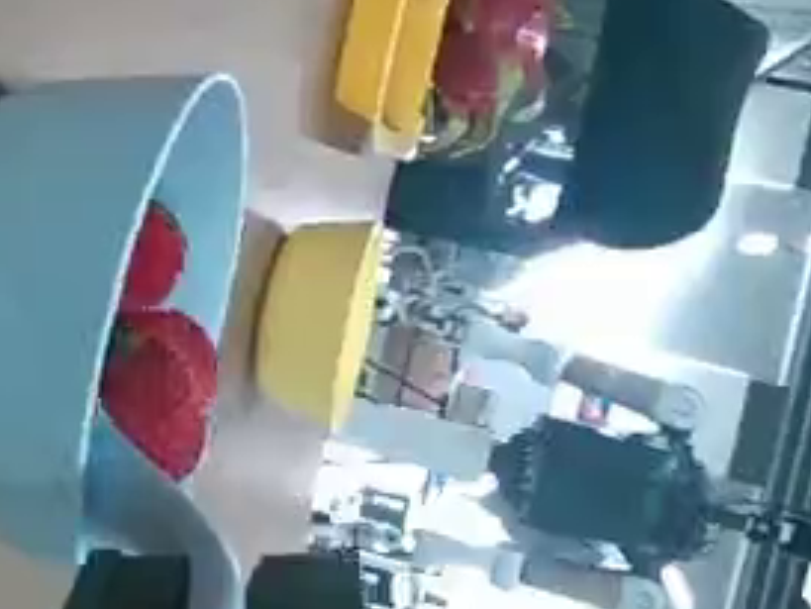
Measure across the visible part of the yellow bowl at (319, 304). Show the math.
Actual size ≈ 10.0 cm
Edge pixels: (303, 414), (327, 223)
Apparent size = √((327 - 303)² + (414 - 223)²) = 193 px
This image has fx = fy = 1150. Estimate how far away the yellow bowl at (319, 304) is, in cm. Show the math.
Distance from the camera = focal length · actual size / apparent size = 1150 · 10.0 / 193 = 59.6 cm
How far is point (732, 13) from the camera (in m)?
1.516
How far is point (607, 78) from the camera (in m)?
1.619
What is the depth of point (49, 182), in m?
0.210
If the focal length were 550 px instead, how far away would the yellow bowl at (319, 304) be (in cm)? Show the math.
Distance from the camera = focal length · actual size / apparent size = 550 · 10.0 / 193 = 28.5 cm
